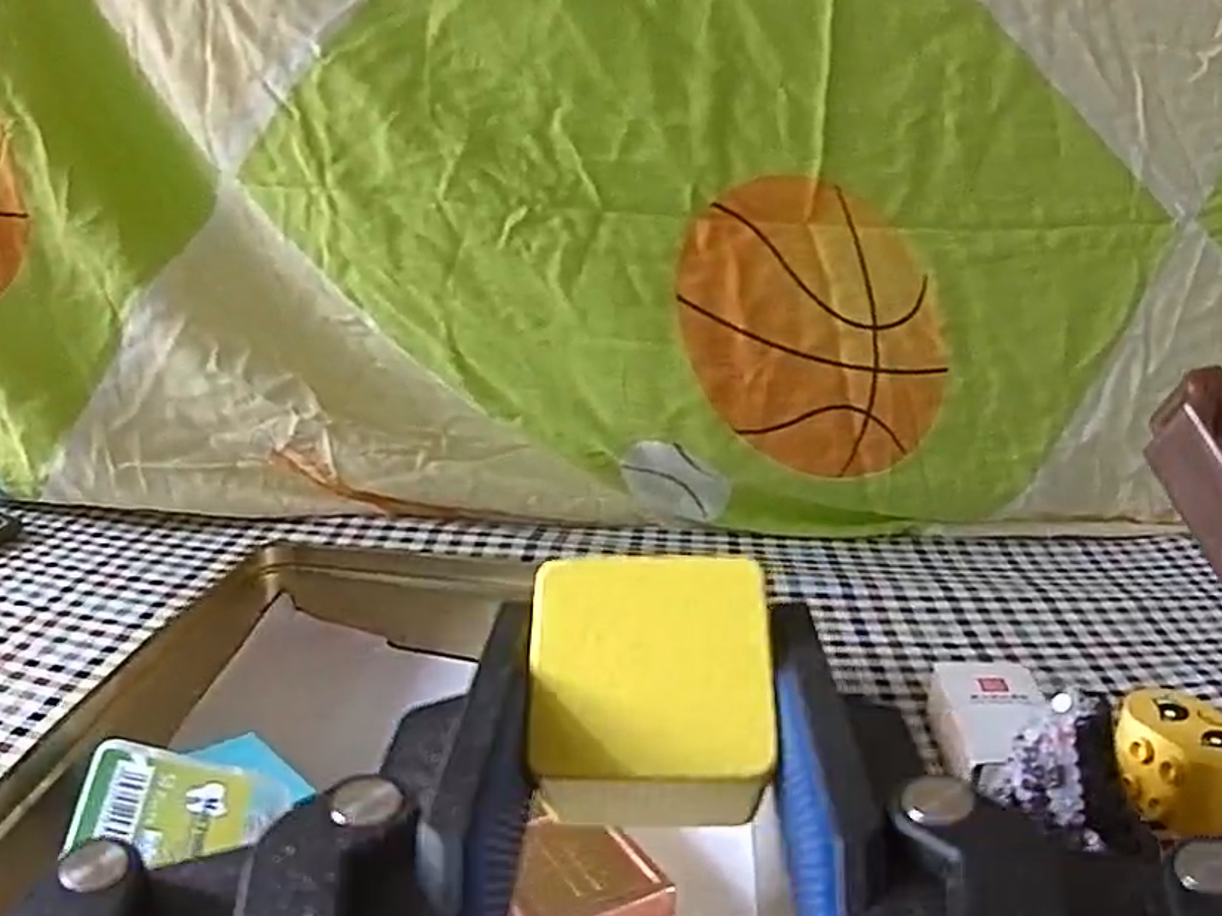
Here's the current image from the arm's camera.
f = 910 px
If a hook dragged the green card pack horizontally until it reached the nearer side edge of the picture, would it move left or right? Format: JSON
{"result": "left"}
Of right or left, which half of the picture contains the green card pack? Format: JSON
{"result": "left"}
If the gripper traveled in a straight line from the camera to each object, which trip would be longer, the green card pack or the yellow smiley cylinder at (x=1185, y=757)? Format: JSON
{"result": "the yellow smiley cylinder"}
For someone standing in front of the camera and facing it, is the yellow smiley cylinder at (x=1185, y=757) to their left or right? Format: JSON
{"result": "left"}
